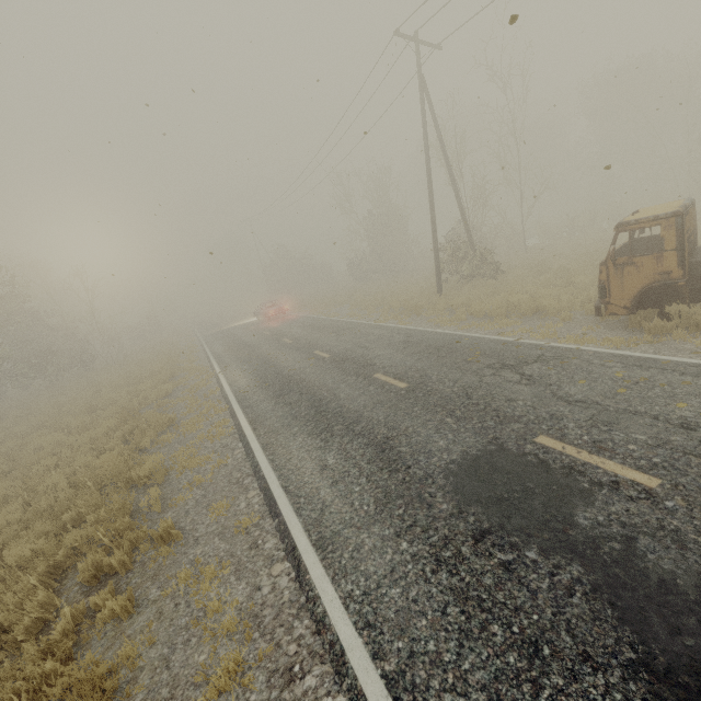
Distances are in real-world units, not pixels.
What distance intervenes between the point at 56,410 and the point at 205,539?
1673 centimetres

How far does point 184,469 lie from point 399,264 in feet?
95.7

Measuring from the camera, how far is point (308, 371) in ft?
38.8

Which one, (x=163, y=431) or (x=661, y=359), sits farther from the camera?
(x=163, y=431)

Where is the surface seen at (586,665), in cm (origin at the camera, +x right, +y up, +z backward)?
(180, -240, -267)

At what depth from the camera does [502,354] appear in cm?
878

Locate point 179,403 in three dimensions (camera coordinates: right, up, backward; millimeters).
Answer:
(-6656, -2063, -13609)

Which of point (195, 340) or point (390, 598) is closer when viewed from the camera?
point (390, 598)

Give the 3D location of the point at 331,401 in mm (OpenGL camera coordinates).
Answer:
(-485, -1290, -8875)

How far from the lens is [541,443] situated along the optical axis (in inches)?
202

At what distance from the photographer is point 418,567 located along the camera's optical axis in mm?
3863

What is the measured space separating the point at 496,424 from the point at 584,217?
27933 millimetres

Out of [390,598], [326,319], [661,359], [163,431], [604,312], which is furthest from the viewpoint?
[326,319]

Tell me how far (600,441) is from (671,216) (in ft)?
19.4

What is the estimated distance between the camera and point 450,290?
18.0 metres

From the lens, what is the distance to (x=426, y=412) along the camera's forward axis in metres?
6.95

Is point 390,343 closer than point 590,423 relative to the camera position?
No

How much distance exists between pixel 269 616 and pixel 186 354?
77.9 feet

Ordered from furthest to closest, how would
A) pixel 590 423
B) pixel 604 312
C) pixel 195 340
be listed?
pixel 195 340, pixel 604 312, pixel 590 423

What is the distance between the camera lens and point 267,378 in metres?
12.6
